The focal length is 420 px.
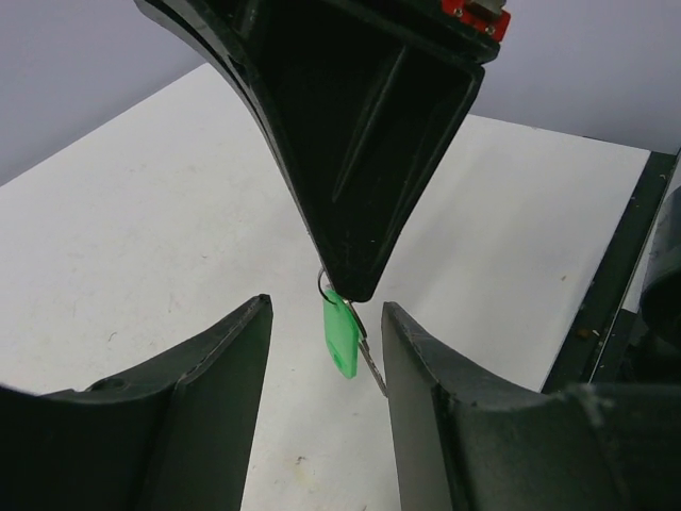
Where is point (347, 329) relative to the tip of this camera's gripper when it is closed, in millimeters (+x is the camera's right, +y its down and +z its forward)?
(8, 8, 1)

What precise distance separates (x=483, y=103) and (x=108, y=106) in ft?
1.864

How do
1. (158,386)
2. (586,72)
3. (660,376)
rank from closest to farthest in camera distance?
(158,386) → (660,376) → (586,72)

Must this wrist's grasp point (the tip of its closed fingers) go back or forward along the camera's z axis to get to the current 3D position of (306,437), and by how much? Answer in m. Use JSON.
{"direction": "forward", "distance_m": 0.129}

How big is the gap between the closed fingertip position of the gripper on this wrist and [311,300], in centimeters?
20.6

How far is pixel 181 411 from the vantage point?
70mm

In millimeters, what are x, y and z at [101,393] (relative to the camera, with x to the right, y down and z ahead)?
(-36, 20, 64)

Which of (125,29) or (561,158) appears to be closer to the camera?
(561,158)

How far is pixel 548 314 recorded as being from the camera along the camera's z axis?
1.009ft

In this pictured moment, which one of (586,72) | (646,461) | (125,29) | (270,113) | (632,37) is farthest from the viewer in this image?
(125,29)

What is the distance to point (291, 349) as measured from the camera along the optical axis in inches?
12.82

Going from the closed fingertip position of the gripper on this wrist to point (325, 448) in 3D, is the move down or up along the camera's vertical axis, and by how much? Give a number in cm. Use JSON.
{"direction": "down", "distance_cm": 10.6}

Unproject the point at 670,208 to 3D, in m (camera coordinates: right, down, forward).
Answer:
(0.158, -0.025, 0.196)

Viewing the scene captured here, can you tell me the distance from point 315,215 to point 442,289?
23.3cm

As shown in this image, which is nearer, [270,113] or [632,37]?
[270,113]

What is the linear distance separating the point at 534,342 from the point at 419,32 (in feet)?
0.821

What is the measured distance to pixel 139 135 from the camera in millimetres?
606

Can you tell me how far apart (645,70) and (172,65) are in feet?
2.242

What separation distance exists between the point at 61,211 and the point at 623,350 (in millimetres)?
594

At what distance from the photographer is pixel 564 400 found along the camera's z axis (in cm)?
3.4

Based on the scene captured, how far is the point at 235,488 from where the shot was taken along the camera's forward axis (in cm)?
10.7

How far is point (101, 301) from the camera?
39.5 centimetres

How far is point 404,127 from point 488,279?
0.244 m

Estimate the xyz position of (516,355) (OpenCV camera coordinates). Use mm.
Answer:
(125, 66, 292)

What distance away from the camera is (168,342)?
350 millimetres

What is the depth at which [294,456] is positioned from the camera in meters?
0.272
